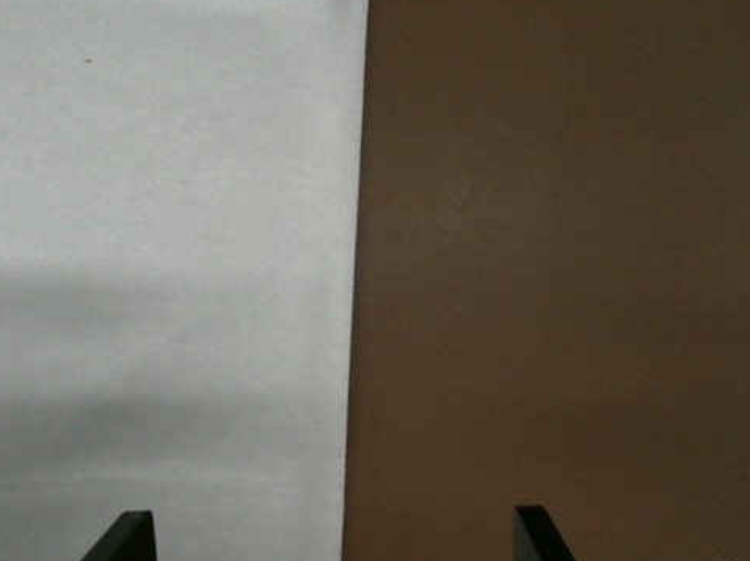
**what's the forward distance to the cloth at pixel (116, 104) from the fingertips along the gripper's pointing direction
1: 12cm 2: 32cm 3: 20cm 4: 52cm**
3

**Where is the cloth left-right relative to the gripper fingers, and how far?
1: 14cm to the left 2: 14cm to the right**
1

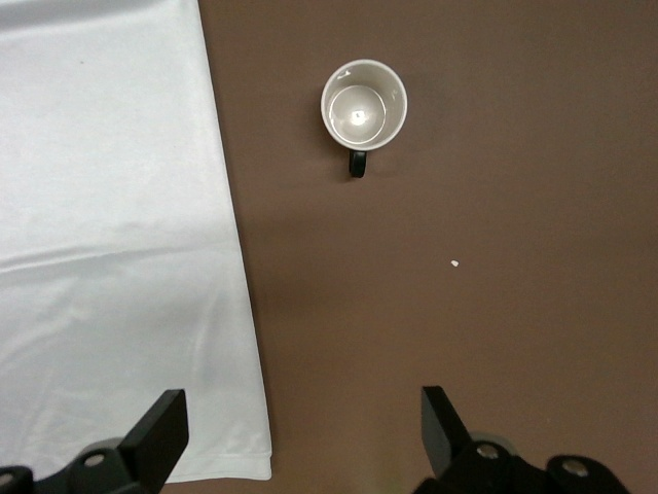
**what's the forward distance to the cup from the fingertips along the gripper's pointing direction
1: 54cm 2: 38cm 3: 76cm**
2

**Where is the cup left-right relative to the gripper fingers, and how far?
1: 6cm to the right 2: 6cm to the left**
1

